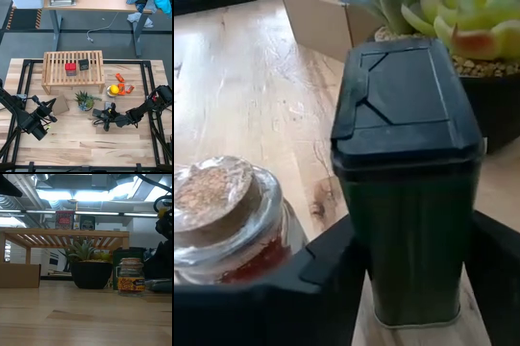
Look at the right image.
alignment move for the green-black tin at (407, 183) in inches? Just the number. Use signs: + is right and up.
(-0.2, 1.2)
